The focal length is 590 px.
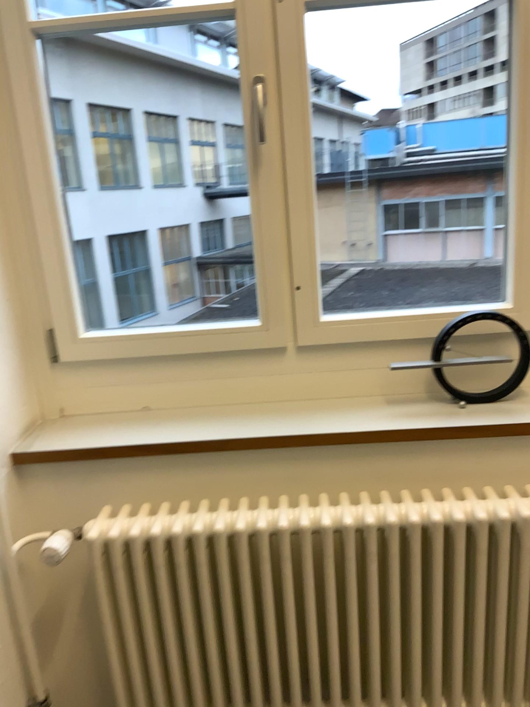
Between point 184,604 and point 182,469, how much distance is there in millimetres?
302

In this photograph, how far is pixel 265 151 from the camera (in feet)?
4.52

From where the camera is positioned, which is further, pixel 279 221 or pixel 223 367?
pixel 223 367

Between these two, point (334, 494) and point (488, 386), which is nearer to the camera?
point (334, 494)

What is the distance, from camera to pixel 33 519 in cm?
142

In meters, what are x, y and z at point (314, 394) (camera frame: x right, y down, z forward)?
(0.13, 0.13, 1.55)

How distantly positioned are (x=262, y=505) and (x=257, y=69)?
1.00 m

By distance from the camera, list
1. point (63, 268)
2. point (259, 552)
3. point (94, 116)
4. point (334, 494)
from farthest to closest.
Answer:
point (94, 116)
point (63, 268)
point (334, 494)
point (259, 552)

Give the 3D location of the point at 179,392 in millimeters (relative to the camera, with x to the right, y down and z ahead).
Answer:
(-222, 122, 1555)

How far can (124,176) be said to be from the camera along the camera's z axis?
3.95 meters

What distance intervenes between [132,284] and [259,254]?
9.38ft

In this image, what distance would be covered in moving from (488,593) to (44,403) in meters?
1.18

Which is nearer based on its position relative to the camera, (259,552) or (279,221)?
(259,552)

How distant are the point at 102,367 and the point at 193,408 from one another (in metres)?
0.27

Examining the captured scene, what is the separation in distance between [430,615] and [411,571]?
0.12 m

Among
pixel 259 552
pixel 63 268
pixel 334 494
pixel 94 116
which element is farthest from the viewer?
pixel 94 116

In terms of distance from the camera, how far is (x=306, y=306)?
1485mm

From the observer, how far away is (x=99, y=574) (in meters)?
1.31

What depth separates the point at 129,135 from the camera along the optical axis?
153 inches

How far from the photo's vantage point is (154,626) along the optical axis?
135 centimetres

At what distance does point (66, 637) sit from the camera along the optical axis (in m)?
1.50

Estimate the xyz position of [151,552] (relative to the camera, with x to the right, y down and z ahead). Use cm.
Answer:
(-25, 45, 129)

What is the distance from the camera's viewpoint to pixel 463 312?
1.47 m
